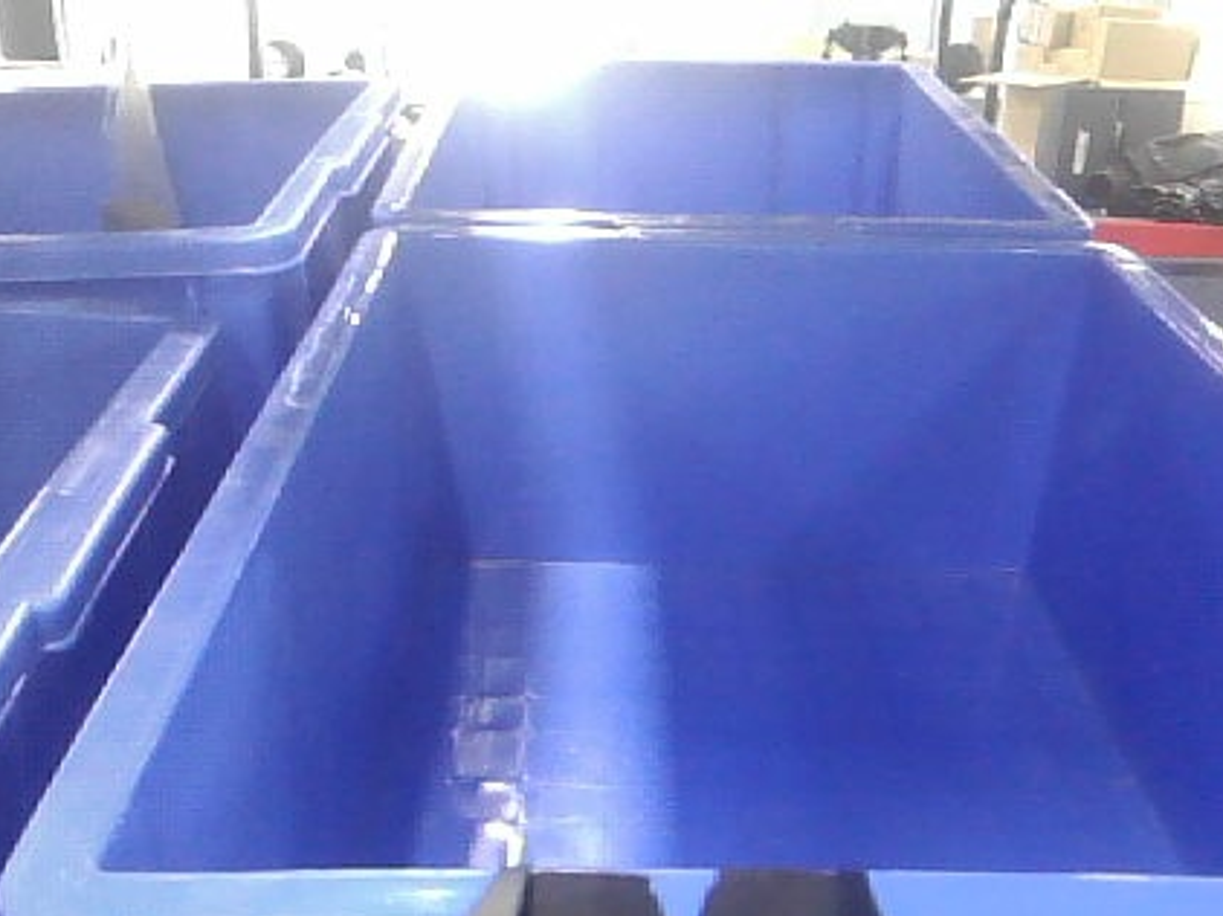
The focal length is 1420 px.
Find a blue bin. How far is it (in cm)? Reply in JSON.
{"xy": [850, 146], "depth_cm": 104.0}
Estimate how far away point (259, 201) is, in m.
0.859
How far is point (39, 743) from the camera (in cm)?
36.5
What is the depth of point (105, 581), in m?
0.398
